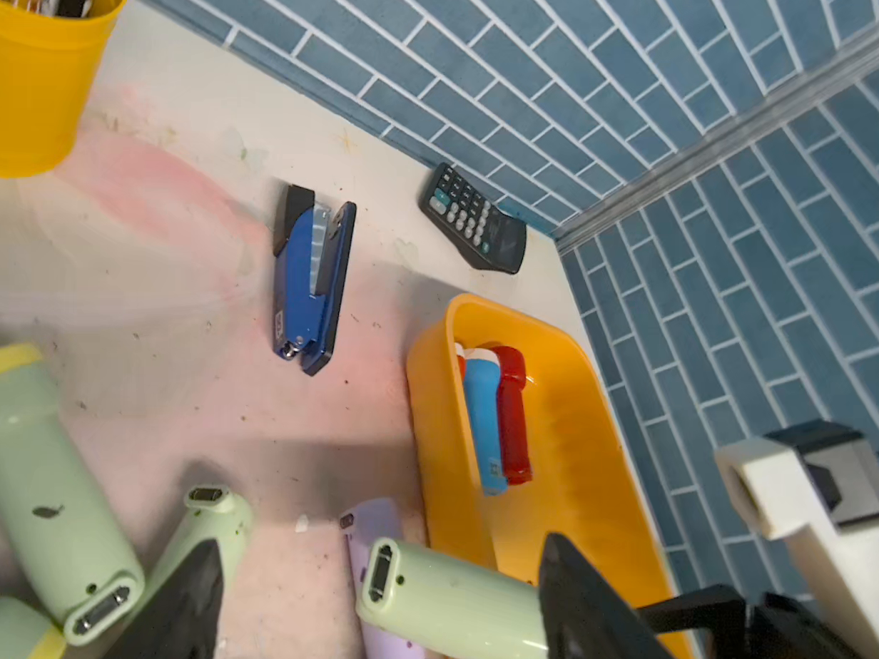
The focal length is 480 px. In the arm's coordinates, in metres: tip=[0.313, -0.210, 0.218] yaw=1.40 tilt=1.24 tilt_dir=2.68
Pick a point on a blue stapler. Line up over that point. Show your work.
Blue stapler: pixel (313, 237)
Spot straight below the gripper: (112, 611)
Offset right in the image: about 0.076 m
Offset up in the image: about 0.238 m
Image right, in the arm's axes = (cos(yaw), sin(yaw)) = (cos(1.40), sin(1.40)) = (0.170, 0.985)
Image up, in the arm's axes = (-sin(yaw), cos(yaw)) = (-0.985, 0.170)
Move = offset right * image right + offset up * image up = 0.076 * (0.170, 0.985) + 0.238 * (-0.985, 0.170) = (-0.222, 0.115) m
Goal = tip + move = (0.313, -0.210) + (-0.222, 0.115) = (0.091, -0.095) m
Distance to move = sqrt((-0.222)^2 + 0.115^2) = 0.250 m
Lined up before moving (within 0.02 m)? 0.250 >= 0.02, so no
